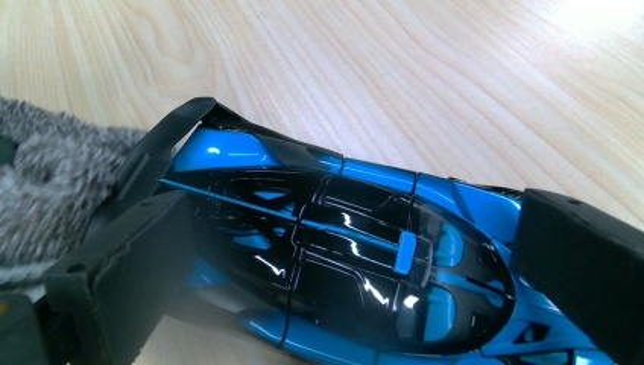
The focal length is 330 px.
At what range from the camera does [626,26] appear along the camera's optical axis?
0.171 meters

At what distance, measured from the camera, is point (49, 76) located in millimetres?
174

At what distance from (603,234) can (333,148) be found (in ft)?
0.319

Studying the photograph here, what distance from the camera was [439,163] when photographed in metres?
0.137

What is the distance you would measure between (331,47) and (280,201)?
4.34 inches

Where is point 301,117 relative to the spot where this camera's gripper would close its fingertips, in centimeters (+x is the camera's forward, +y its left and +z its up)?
(4.0, 1.8, 3.6)

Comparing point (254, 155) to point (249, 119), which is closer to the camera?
point (254, 155)

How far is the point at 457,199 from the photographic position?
0.337 ft

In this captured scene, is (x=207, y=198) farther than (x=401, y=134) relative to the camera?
No

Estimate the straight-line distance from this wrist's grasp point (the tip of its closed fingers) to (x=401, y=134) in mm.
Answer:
50

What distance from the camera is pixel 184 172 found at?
4.20 inches

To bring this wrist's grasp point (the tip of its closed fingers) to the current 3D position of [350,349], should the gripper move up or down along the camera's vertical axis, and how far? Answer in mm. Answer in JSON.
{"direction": "down", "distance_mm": 36}

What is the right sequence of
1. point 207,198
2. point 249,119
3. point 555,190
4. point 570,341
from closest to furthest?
1. point 570,341
2. point 207,198
3. point 555,190
4. point 249,119

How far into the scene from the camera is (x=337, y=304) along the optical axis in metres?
0.085

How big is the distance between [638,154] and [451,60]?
8.7cm

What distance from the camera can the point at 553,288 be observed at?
0.243ft

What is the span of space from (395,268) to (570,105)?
4.97 inches

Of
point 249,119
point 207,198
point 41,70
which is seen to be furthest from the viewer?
point 41,70

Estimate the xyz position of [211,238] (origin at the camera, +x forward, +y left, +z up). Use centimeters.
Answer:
(9.1, 3.0, -1.5)

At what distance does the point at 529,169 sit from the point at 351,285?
9.6 centimetres

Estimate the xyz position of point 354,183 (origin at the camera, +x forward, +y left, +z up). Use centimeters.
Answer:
(10.0, -1.0, 0.0)

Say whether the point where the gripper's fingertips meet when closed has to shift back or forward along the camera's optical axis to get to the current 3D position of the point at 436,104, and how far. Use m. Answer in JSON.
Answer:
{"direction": "forward", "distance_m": 0.040}

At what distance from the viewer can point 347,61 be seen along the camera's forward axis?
0.169 meters

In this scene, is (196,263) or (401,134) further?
(401,134)

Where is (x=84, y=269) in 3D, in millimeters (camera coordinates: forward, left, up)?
(52, 38, -14)

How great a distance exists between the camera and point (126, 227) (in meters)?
0.065
